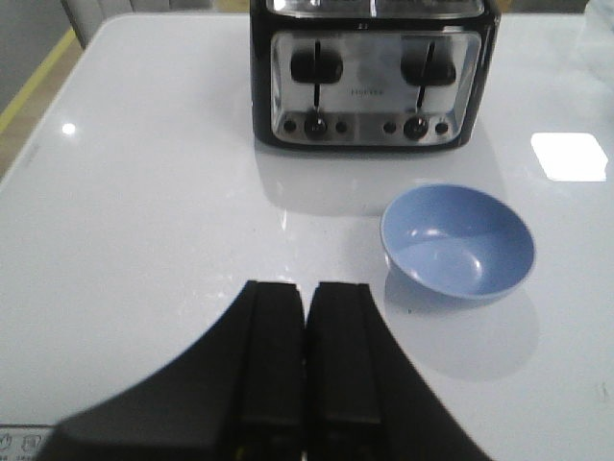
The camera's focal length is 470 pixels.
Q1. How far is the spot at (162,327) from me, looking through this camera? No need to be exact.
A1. approx. 42 cm

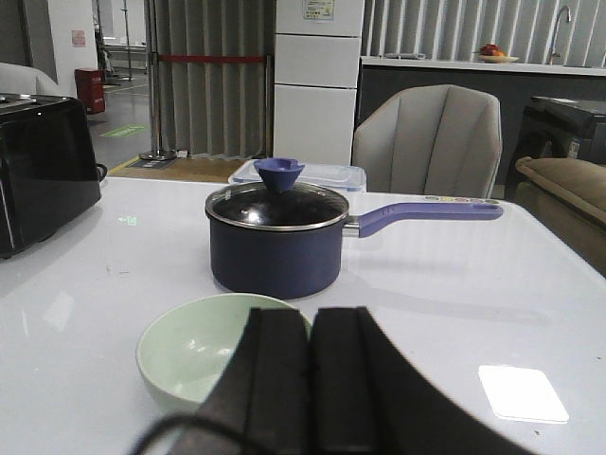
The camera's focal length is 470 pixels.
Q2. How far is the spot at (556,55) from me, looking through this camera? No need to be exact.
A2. approx. 354 cm

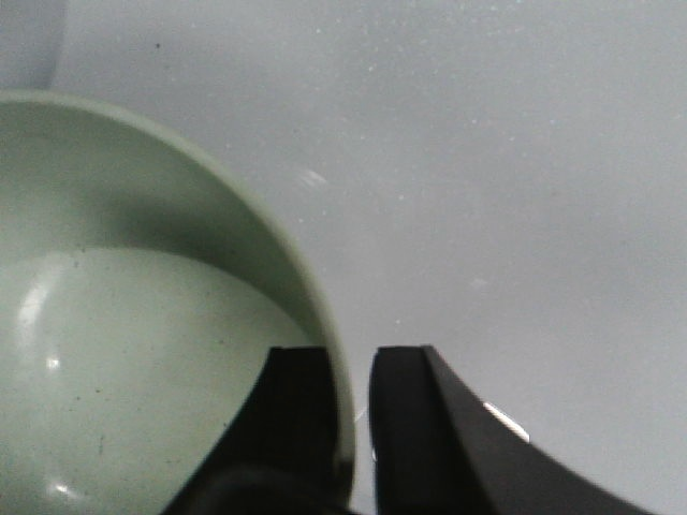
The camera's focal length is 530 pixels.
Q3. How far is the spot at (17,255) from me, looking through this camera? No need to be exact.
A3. approx. 15 cm

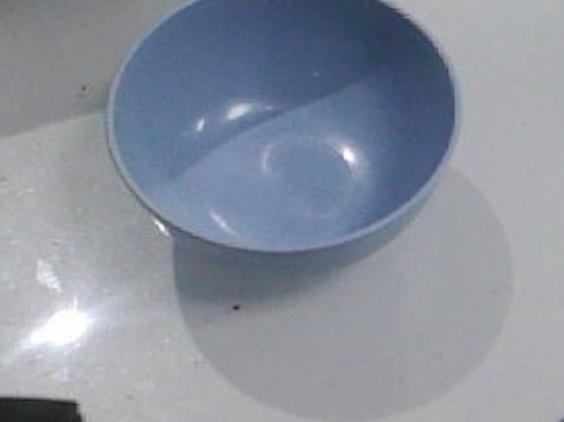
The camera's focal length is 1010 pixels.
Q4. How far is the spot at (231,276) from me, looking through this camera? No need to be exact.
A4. approx. 41 cm

